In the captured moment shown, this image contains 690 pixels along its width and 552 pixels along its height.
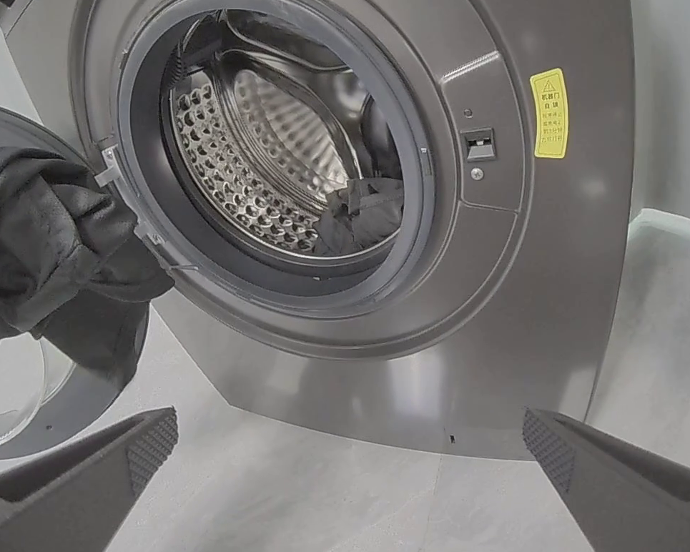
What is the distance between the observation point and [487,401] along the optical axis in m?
0.394

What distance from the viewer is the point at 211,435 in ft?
2.239

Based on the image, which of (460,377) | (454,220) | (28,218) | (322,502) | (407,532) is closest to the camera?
(28,218)

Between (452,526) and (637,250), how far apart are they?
0.675 metres

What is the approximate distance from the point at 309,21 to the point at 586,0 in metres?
0.166

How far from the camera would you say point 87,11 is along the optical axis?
24.2 centimetres

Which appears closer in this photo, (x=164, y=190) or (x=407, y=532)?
(x=164, y=190)

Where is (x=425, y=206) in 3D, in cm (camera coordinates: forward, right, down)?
(26.7, 5.9, -5.1)

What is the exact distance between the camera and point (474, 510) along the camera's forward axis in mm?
452

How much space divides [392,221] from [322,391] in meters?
0.253

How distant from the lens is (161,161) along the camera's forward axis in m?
0.377

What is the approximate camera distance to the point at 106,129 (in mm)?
342

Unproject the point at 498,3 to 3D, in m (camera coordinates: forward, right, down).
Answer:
(0.160, 0.085, -0.145)

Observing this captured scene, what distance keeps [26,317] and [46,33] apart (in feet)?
1.050

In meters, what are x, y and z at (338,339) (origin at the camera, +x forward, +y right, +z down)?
(0.417, -0.007, 0.072)

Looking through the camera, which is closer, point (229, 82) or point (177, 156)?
point (177, 156)

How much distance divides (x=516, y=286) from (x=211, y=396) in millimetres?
688

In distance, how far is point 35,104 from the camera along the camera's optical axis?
13.51 inches

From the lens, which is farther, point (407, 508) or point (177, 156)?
point (407, 508)

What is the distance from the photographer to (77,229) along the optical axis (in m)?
0.166

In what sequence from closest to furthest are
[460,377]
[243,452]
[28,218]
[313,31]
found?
[28,218], [313,31], [460,377], [243,452]

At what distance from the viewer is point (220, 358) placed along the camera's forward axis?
1.849 feet

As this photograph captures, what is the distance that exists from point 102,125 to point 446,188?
0.364 metres
